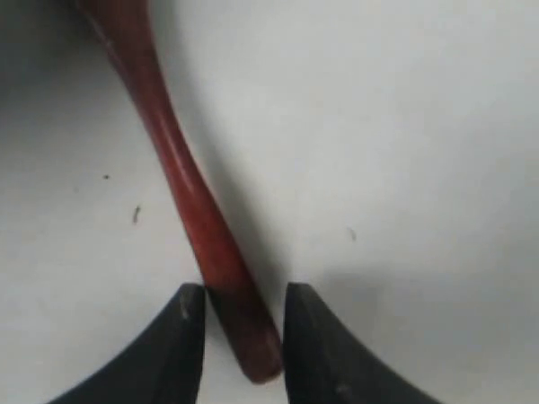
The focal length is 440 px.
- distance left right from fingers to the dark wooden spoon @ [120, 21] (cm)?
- left by 2.9 cm
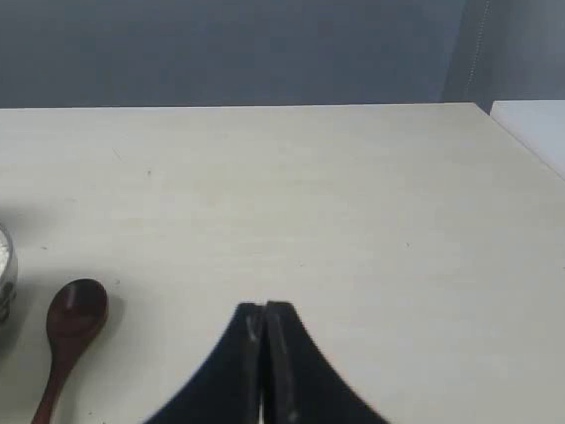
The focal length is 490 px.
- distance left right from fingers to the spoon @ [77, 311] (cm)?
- left by 12.7 cm
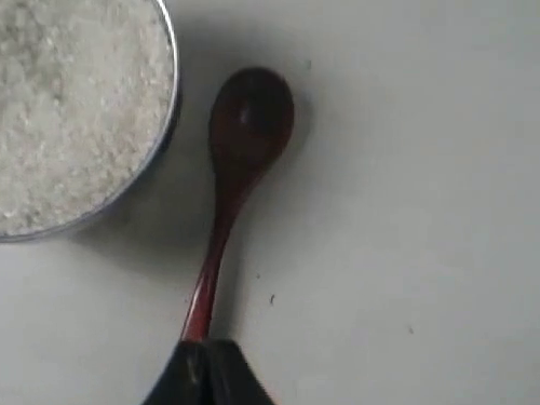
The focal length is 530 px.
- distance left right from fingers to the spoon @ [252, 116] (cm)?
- right by 2.1 cm
